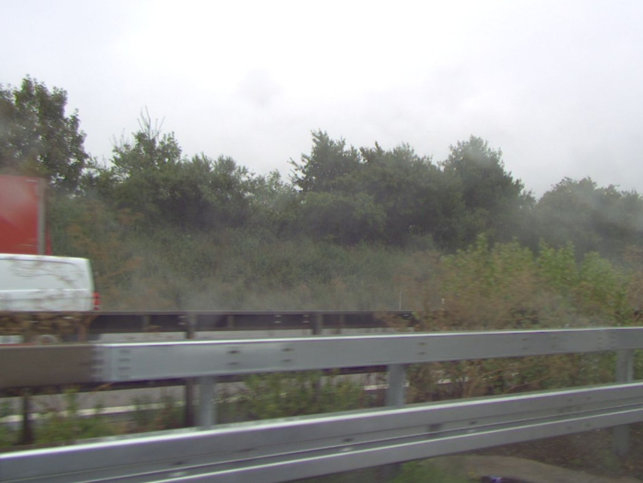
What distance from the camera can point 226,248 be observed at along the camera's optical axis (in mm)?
29542

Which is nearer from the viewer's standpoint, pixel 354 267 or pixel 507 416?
pixel 507 416

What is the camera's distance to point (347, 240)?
38.7m

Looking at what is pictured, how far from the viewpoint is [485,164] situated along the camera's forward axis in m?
44.4

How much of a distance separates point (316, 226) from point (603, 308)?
3116cm

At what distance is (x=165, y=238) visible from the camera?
2902cm

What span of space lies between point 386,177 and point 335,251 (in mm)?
7319

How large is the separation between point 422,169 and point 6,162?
77.9ft

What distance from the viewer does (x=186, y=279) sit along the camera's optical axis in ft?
38.9

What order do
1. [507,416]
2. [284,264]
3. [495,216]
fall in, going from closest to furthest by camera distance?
[507,416] < [284,264] < [495,216]

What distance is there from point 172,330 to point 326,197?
99.0 ft

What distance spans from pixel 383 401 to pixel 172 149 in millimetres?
33481

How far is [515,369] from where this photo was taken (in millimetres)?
6488

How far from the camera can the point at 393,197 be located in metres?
38.5

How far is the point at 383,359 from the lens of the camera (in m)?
3.80

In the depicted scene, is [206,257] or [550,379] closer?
[550,379]

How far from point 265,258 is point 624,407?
2629 cm

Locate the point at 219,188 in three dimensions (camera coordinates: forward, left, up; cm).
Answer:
(3103, 542, 265)

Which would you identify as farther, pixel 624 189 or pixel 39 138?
pixel 624 189

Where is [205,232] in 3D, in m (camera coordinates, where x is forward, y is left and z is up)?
(30.38, 6.03, 0.43)

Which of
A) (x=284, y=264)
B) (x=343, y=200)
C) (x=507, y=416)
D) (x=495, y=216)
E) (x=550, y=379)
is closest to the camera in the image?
(x=507, y=416)

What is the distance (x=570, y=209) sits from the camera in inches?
1881

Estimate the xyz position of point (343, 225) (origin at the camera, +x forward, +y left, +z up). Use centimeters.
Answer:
(3736, -133, 96)
